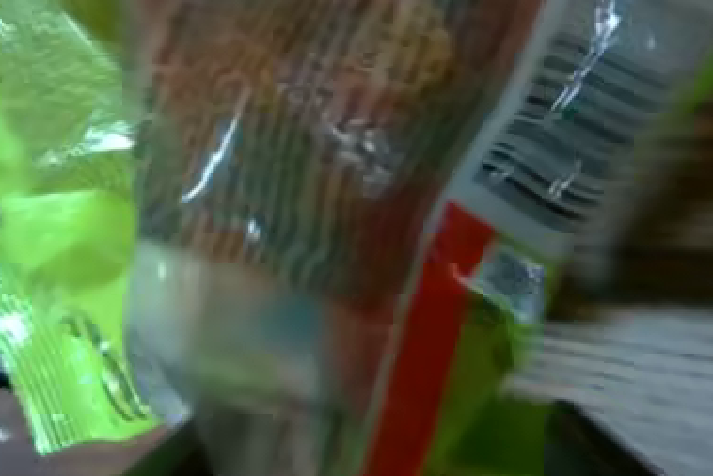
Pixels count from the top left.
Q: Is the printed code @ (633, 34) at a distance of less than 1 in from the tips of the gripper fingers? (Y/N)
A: N.
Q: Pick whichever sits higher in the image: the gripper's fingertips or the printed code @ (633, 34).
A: The printed code @ (633, 34).
